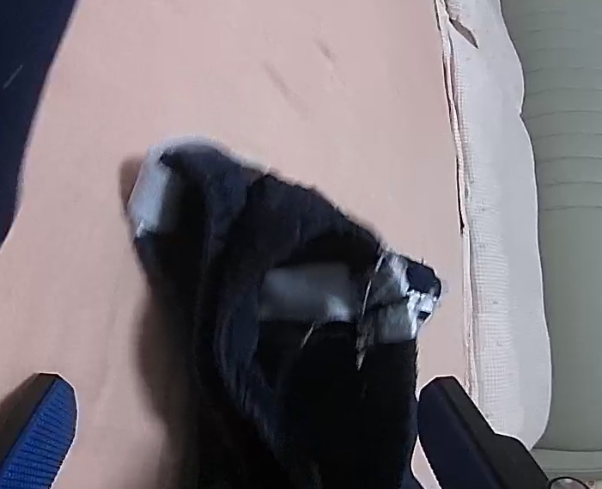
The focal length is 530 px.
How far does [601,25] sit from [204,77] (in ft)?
4.095

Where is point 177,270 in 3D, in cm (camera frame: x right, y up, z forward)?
(-4.0, -0.8, 16.9)

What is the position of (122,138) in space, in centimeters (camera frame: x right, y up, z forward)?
(-5.5, 3.3, 15.5)

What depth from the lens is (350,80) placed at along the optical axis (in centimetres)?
34.9

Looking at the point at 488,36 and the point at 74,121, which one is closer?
the point at 74,121

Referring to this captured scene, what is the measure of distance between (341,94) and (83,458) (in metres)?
0.265

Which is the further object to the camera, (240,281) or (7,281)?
(240,281)

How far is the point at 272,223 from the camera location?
0.511 feet

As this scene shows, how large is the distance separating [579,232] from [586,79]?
0.358 m

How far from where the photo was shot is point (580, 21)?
108.2 cm

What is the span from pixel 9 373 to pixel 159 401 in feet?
0.194

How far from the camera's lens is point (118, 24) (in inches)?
6.08

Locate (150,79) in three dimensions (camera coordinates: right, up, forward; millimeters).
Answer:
(-50, 55, 168)

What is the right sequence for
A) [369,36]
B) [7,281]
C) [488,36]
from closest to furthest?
1. [7,281]
2. [369,36]
3. [488,36]

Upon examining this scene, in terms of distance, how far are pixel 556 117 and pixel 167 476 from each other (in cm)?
114.6

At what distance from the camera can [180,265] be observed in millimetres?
168

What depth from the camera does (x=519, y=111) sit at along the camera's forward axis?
0.987m

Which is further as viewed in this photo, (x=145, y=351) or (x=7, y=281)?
(x=145, y=351)

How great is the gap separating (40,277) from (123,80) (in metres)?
0.068

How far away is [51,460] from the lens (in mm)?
101

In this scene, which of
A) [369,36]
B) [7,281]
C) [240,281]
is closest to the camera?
[7,281]

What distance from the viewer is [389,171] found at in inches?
16.29

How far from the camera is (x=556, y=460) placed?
3.108 ft
